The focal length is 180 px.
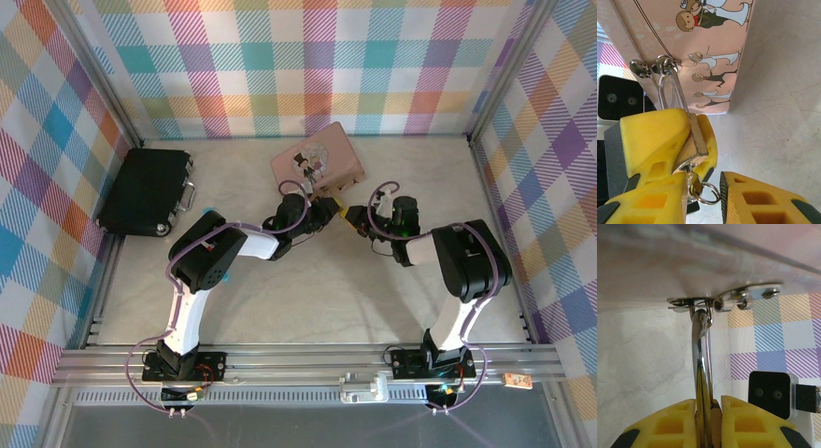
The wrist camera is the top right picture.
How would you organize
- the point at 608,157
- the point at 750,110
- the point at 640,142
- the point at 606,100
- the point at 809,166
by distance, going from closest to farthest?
the point at 640,142
the point at 608,157
the point at 809,166
the point at 606,100
the point at 750,110

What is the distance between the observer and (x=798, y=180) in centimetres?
14.0

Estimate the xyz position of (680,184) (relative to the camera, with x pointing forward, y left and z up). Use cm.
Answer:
(7.4, 1.2, -3.0)

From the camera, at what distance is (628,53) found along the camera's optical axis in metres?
0.12

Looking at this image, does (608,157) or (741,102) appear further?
(741,102)

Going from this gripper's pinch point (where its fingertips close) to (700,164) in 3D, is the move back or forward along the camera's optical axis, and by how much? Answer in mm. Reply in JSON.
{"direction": "forward", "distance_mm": 23}

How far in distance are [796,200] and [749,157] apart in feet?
0.44

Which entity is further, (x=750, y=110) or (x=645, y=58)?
(x=750, y=110)

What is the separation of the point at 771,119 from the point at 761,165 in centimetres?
4.5

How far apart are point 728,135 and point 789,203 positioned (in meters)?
0.18

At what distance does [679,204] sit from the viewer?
0.07m

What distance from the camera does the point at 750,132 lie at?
0.20 meters

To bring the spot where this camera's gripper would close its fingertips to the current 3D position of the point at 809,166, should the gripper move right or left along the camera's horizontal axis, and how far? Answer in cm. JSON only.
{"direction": "right", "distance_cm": 7.4}

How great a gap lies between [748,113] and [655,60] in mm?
120

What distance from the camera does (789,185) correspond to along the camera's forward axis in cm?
14.7

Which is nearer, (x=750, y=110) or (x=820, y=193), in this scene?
(x=820, y=193)

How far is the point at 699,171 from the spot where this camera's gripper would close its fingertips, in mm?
24

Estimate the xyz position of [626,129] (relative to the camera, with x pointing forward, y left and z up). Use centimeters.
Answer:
(9.3, 4.3, -0.9)

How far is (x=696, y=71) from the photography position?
0.14m

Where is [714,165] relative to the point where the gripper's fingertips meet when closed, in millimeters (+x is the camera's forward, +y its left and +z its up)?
(30, -6, 0)

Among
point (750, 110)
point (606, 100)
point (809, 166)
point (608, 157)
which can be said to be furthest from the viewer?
point (750, 110)

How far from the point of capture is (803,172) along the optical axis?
137 millimetres

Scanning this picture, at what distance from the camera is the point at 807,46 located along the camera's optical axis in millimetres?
147

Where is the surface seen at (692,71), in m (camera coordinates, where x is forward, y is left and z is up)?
(0.141, 0.013, 0.031)

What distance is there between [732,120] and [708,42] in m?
0.14

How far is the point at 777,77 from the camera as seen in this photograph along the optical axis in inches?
6.81

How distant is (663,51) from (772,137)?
11.9 centimetres
